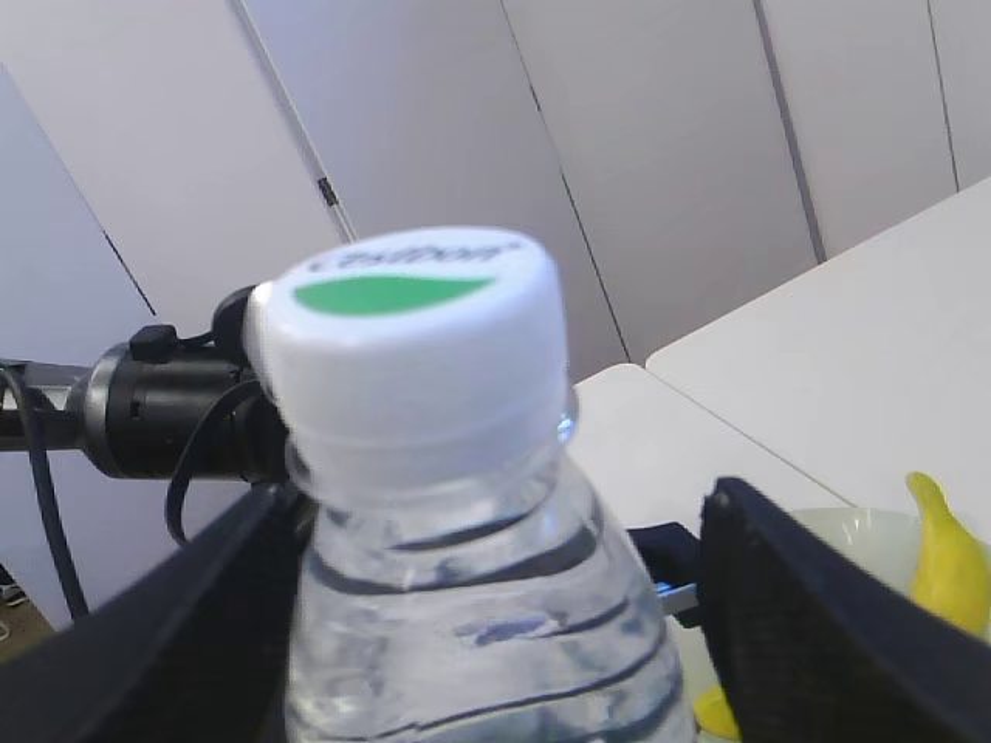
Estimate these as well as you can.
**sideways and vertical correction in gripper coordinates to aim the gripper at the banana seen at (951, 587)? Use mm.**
The alignment correction needed for the banana seen at (951, 587) in the gripper's frame is 261 mm to the right and 229 mm down.

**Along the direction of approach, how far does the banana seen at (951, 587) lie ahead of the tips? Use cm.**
The forward offset of the banana seen at (951, 587) from the gripper's fingertips along the gripper's axis is 22.7 cm.

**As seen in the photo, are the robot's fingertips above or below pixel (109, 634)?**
The robot's fingertips appear above pixel (109, 634) in the photo.

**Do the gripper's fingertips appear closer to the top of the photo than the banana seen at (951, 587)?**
Yes.

